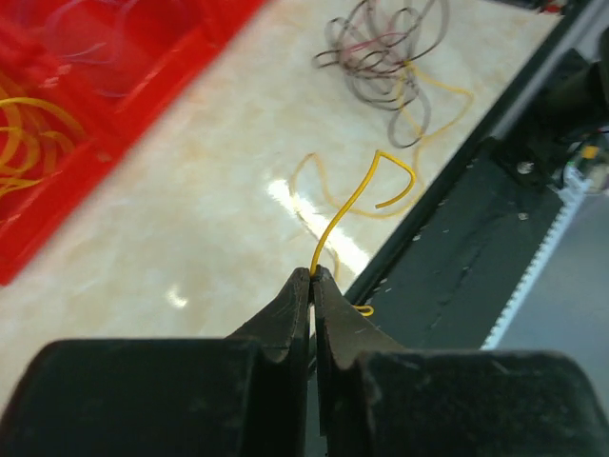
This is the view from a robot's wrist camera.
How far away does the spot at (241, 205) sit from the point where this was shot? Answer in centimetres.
31.1 cm
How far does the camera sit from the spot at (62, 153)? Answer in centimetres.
26.4 cm
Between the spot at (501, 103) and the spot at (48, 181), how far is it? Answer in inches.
17.0 in
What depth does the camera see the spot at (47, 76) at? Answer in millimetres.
211 mm
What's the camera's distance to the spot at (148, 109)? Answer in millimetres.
266 mm
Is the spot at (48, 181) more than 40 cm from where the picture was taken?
no
